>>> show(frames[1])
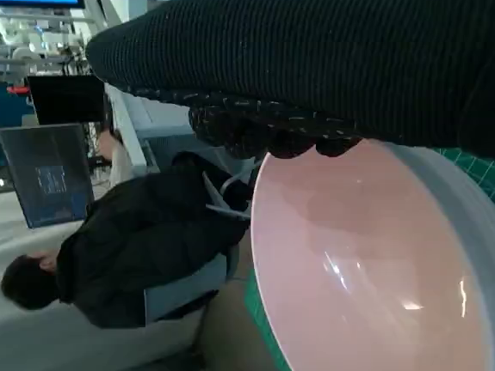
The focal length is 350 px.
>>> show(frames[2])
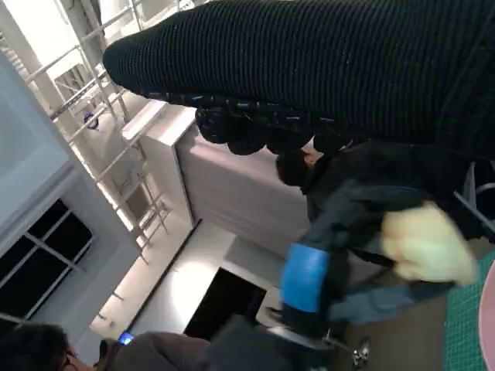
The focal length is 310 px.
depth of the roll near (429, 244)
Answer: 18.2 centimetres.
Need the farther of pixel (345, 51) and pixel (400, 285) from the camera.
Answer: Pixel (400, 285).
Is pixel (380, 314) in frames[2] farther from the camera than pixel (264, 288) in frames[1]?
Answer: No.
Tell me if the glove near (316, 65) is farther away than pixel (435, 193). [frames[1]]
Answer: No.
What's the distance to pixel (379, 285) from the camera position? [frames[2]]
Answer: 19.9 centimetres.
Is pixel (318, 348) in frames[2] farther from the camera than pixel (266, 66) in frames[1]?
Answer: Yes.
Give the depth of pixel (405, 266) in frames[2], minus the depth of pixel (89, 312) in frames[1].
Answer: -88.9 centimetres.
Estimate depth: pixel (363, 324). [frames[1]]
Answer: 22.8 centimetres.
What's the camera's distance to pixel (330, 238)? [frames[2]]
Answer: 19.7 centimetres.
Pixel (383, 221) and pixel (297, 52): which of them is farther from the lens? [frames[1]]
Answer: Pixel (383, 221).
